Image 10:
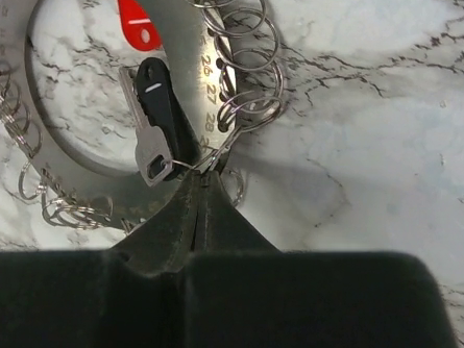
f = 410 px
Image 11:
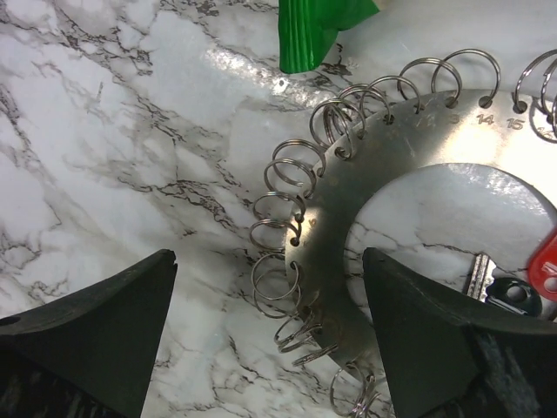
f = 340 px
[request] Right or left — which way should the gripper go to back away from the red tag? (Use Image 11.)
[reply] left
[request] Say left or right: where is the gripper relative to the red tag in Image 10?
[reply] right
